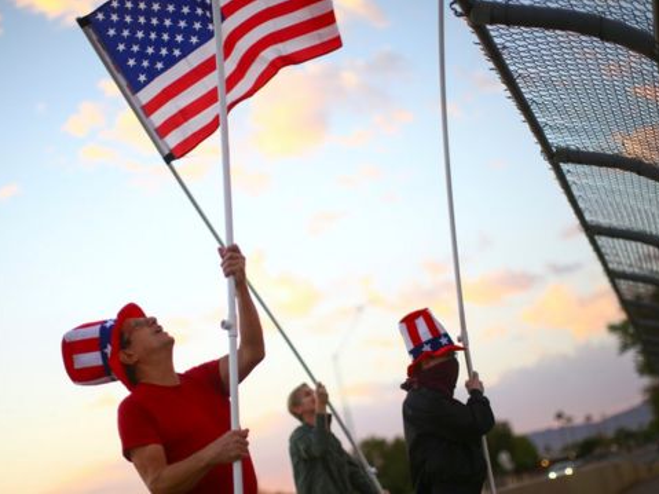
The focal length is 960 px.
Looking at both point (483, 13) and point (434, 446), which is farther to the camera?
point (434, 446)

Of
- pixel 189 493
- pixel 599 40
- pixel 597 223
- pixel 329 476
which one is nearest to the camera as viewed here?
pixel 189 493

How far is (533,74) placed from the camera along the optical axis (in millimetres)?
5196

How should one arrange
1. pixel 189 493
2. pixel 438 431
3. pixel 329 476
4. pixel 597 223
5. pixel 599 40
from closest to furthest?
pixel 189 493
pixel 599 40
pixel 438 431
pixel 329 476
pixel 597 223

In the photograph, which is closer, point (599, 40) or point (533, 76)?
point (599, 40)

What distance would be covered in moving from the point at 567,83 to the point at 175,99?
214cm

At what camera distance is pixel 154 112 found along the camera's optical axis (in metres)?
5.31

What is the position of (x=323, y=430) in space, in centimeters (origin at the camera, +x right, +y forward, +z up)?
(-4, 710, -135)

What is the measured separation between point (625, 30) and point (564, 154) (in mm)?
2359

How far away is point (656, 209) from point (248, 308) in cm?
446

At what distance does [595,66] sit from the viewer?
4.87m

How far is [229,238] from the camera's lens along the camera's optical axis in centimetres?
402

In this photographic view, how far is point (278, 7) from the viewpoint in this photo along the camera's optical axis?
5438 millimetres

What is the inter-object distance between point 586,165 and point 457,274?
1.16 metres

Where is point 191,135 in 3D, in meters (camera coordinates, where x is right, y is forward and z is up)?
(-0.76, 5.30, 0.62)

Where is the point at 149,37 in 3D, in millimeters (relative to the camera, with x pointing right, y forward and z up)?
(-1010, 5364, 1171)

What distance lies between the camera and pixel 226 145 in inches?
164

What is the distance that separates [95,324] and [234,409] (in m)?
0.86

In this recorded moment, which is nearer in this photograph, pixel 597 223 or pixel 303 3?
pixel 303 3

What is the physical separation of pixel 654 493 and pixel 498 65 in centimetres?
1828

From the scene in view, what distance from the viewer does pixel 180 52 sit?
5.36 meters

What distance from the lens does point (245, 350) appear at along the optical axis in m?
4.20

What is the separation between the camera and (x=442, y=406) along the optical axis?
5101 mm
